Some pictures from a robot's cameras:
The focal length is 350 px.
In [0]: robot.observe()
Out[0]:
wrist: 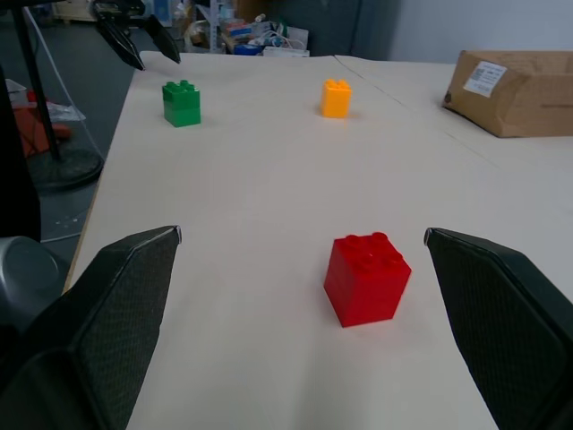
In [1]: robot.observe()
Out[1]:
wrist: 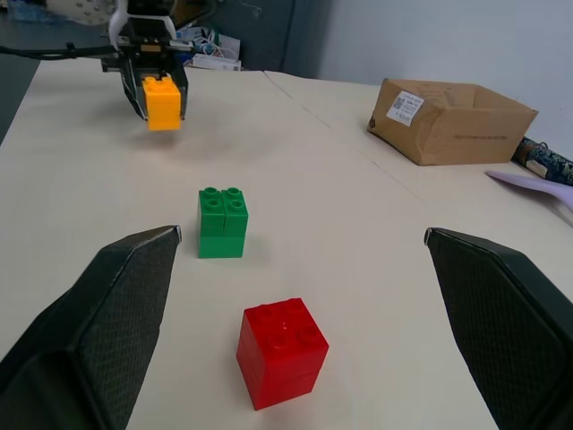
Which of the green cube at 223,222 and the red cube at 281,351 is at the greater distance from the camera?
The green cube is further away.

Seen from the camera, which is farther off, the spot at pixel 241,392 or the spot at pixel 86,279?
Looks like the spot at pixel 241,392.

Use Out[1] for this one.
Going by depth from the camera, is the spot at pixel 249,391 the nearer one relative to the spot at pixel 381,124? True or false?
true

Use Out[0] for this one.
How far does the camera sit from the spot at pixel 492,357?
2.8 inches or so.

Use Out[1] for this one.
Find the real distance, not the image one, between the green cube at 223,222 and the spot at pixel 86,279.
About 6.8 inches apart.

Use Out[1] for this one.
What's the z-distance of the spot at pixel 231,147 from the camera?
15.8 inches or so.

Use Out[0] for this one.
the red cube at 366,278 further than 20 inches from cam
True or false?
false

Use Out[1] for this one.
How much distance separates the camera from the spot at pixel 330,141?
Depth: 19.2 inches.

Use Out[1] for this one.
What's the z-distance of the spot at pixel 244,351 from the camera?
Close to 6.8 inches.

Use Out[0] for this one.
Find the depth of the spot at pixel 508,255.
Approximately 2.9 inches.

